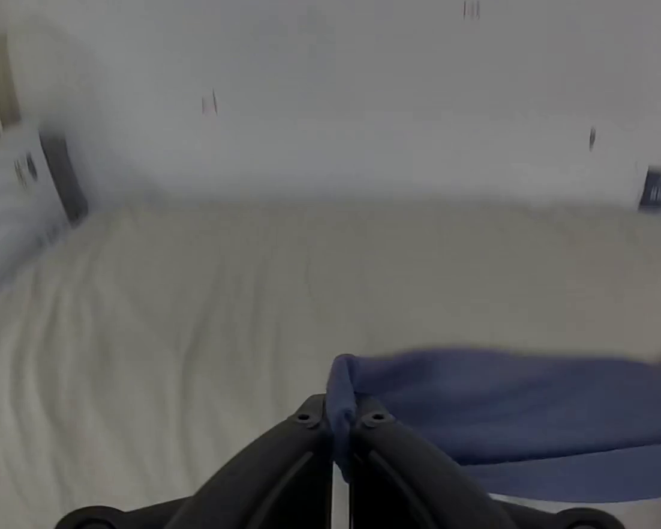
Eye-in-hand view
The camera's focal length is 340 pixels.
What's the straight distance from pixel (116, 468) over to pixel (54, 408) in mm? Answer in JSON.
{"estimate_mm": 146}
What's the straight distance from pixel (571, 78) over to pixel (503, 1) in mm? Answer in JSON.
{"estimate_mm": 242}
What's the straight distance from pixel (151, 432) over to pixel (224, 477) in mm? Answer in JSON.
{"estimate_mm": 338}
Tell me if pixel (224, 477) is nearer to the camera than 39 millimetres. Answer in JSON.
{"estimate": false}
Say which is more distant from the camera: pixel (503, 1) or pixel (151, 432). Answer in JSON.
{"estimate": "pixel (503, 1)"}
Which is closer: pixel (54, 408), pixel (466, 116)? Answer in JSON.
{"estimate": "pixel (54, 408)"}
What's the z-distance of pixel (116, 468) from the camera in mm? Answer in JSON.
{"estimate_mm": 279}
